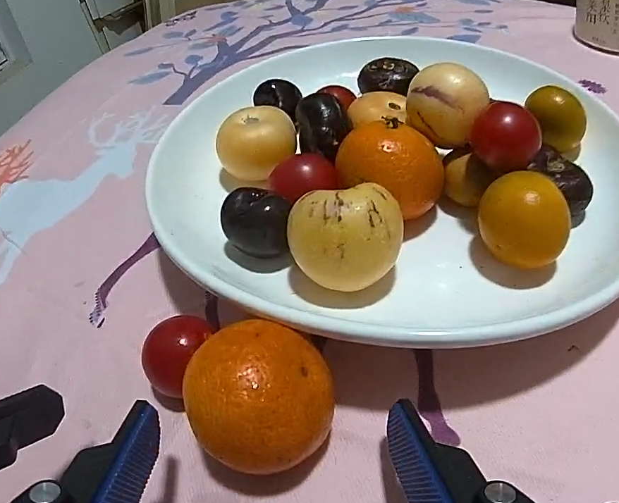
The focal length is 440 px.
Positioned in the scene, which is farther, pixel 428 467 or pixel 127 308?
pixel 127 308

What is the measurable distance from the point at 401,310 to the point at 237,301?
0.202ft

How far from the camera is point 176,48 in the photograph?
476 millimetres

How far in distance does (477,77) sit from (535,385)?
0.13 m

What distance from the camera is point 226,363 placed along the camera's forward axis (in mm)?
114

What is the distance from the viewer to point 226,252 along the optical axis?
0.610ft

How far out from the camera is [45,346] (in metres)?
0.18

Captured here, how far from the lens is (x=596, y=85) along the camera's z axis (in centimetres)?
29.6

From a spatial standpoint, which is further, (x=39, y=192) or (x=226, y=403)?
(x=39, y=192)

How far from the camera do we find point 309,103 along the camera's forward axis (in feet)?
0.66

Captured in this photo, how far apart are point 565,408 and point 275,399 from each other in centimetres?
10.3

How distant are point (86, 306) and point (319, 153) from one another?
0.14 metres

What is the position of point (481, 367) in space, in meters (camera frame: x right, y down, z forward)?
(0.063, 0.040, 0.145)

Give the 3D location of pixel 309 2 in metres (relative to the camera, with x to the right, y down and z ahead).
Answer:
(0.006, -0.353, 0.541)

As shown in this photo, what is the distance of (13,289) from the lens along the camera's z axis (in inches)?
8.27

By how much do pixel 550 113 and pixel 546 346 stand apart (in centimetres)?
12.7

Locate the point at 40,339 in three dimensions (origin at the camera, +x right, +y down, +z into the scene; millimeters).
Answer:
(-133, 41, 183)

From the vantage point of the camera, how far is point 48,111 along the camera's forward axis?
0.40 meters

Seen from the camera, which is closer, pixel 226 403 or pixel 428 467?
pixel 428 467

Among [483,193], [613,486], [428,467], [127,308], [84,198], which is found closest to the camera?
[428,467]

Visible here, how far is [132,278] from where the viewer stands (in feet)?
0.67

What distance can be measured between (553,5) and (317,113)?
20.54 inches

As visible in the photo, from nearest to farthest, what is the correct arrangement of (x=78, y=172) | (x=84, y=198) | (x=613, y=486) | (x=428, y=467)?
(x=428, y=467) → (x=613, y=486) → (x=84, y=198) → (x=78, y=172)
